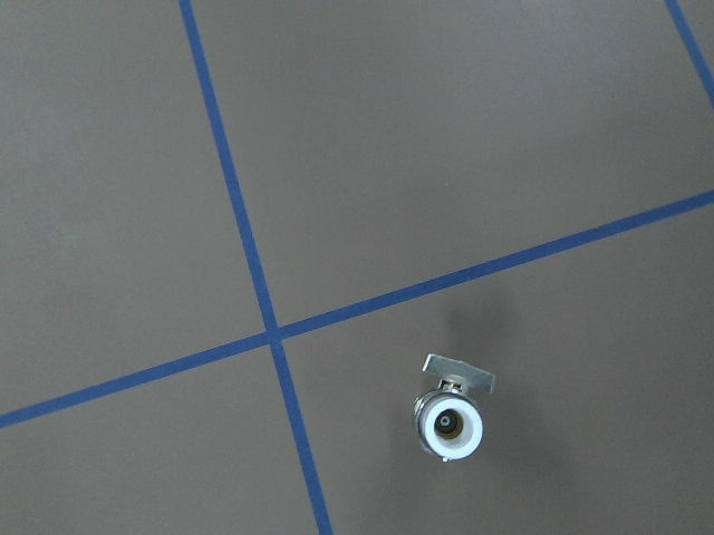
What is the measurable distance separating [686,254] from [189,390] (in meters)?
0.40

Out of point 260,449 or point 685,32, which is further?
point 685,32

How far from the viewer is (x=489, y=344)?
15.72 inches

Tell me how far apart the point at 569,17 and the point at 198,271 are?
377 millimetres

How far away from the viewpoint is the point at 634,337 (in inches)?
15.58

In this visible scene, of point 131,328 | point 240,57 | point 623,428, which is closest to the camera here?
point 623,428

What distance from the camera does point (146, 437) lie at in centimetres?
39.7

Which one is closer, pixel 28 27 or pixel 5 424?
pixel 5 424

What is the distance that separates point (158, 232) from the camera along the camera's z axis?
1.387 feet

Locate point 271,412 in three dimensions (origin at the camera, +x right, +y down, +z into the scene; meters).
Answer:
(-0.065, 0.110, 0.397)

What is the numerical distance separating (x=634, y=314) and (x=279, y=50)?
0.36 metres

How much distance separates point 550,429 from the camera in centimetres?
38.8

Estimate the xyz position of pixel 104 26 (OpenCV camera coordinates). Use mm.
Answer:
(-223, -215, 455)

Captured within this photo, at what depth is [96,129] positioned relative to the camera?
0.44 meters

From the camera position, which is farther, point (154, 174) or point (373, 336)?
point (154, 174)

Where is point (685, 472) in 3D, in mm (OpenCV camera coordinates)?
(242, 149, 379)

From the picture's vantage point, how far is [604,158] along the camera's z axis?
41.8 centimetres

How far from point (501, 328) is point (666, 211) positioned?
0.16 metres

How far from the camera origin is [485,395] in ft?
1.29

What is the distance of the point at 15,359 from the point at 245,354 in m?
0.18

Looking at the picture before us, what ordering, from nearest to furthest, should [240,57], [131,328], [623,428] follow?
[623,428] < [131,328] < [240,57]

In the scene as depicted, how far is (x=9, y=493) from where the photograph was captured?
39.4 cm

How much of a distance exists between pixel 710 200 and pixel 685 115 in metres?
0.07
